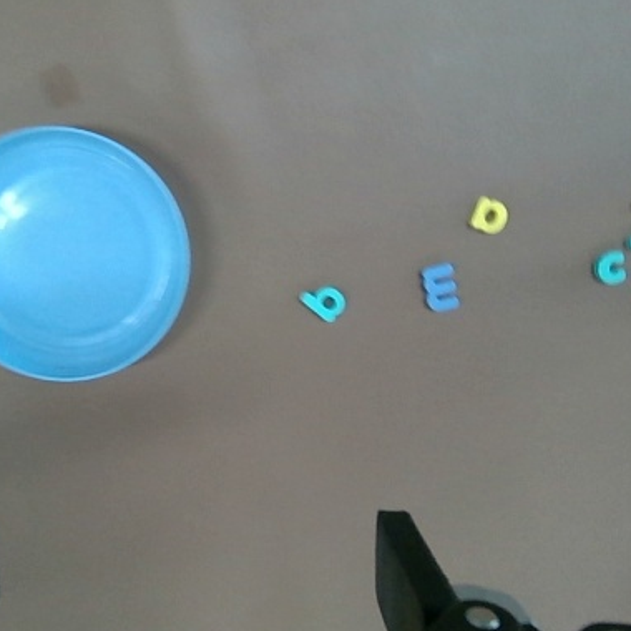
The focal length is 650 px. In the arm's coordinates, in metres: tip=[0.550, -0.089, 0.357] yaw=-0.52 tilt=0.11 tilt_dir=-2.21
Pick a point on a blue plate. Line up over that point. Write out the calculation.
Blue plate: at (60, 251)
Spot straight below the gripper: (222, 270)
Gap right in the image: about -0.128 m
Gap up in the image: about 0.019 m
Image right, in the arm's axes = (cos(yaw), sin(yaw)) = (cos(-0.52), sin(-0.52)) = (0.868, -0.497)
Image up, in the arm's axes = (-sin(yaw), cos(yaw)) = (0.497, 0.868)
Move = gap right * image right + gap up * image up = -0.128 * (0.868, -0.497) + 0.019 * (0.497, 0.868) = (-0.102, 0.080) m
Goal = tip + move = (0.550, -0.089) + (-0.102, 0.080) = (0.448, -0.009) m
Length of the move = sqrt((-0.102)^2 + 0.080^2) = 0.130 m
Lined up already (within 0.02 m)? 0.130 >= 0.02, so no
